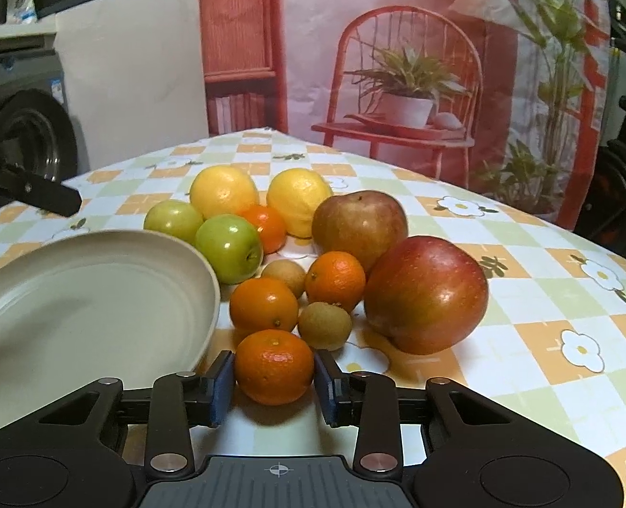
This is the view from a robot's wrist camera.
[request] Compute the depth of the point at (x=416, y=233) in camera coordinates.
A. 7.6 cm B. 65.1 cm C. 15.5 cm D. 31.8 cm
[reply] D
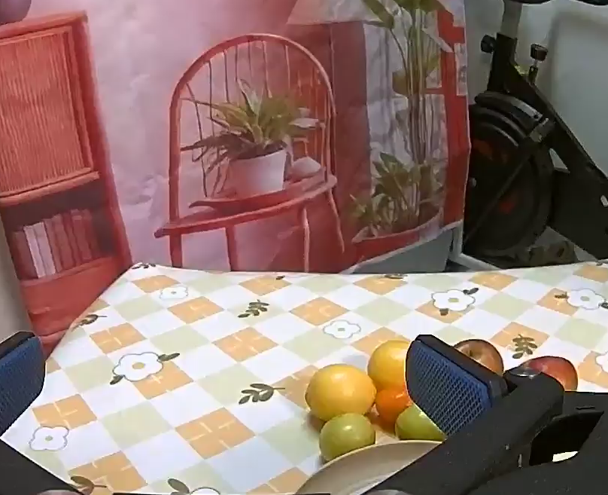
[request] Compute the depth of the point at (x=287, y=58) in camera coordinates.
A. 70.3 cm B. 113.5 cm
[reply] B
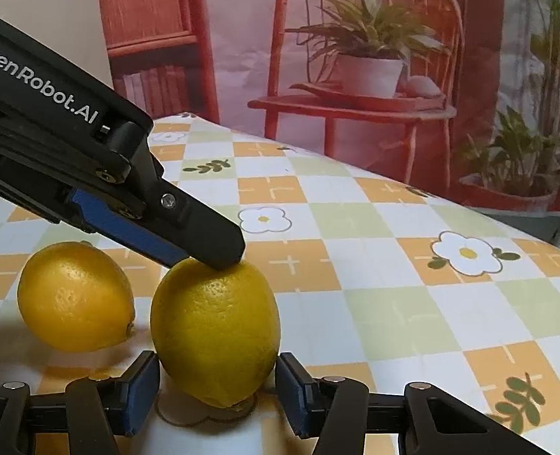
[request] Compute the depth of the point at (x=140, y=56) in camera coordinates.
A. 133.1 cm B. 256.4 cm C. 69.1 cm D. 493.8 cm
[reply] C
